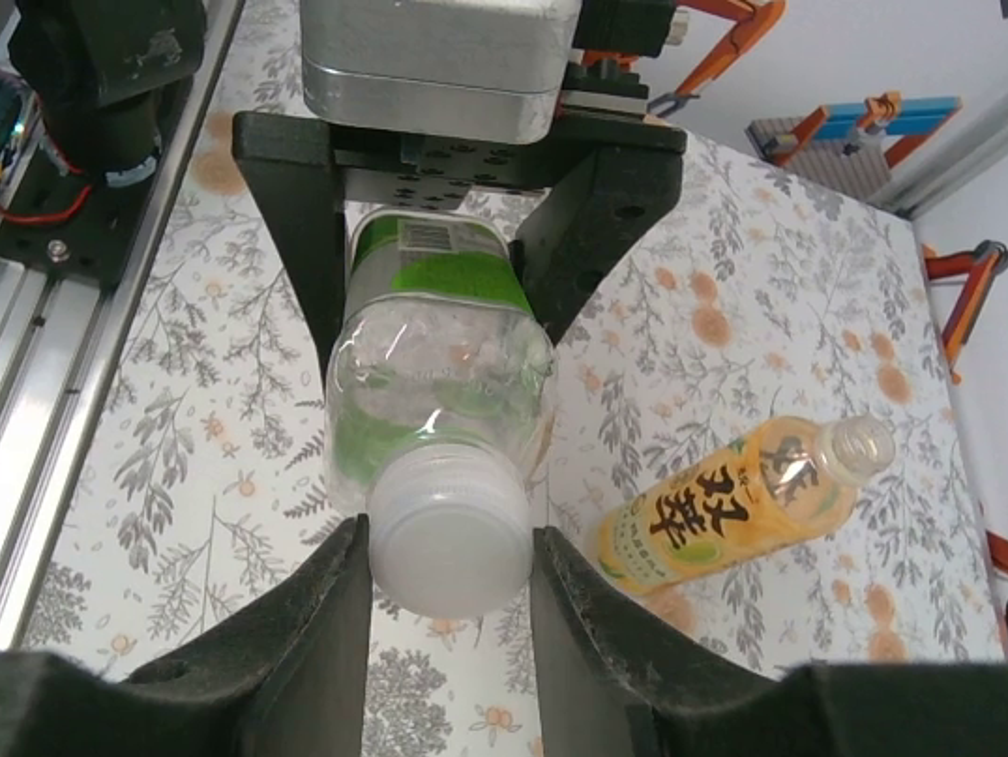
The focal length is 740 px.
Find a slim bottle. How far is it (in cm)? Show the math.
Pixel: (778, 488)
Opposite edges: (727, 446), (762, 553)
Size in pixels = √((762 − 727)² + (553 − 446)²) = 113 px
Actual size ≈ 5.7 cm
Distance = focal length × actual size / size in pixels = 740 × 5.7 / 113 = 37.3 cm
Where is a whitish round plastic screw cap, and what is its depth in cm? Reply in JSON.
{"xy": [448, 506], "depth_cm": 13.6}
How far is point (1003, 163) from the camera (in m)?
0.76
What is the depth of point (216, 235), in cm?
49.1
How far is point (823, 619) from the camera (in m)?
0.55
